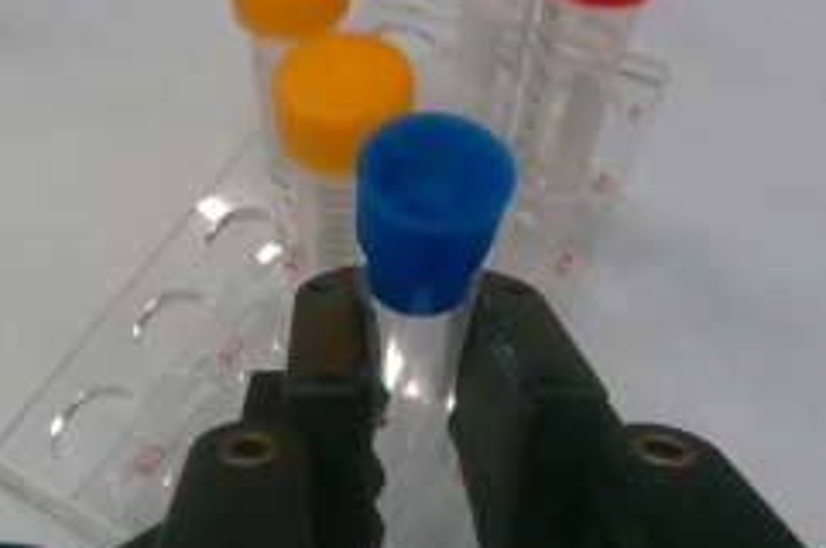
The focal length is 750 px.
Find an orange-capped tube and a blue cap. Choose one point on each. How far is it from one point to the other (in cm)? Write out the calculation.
Orange-capped tube: at (347, 73), depth: about 10.6 cm
Blue cap: at (436, 166), depth: about 7.3 cm
Difference across the image: about 2.0 cm
Depth difference = 10.6 - 7.3 = 3.3 cm
Total distance = sqrt(difference across the image^2 + depth difference^2) = sqrt(2.0^2 + 3.3^2) = 3.9 cm
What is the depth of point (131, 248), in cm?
24.3
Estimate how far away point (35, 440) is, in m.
0.13
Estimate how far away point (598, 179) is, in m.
0.16
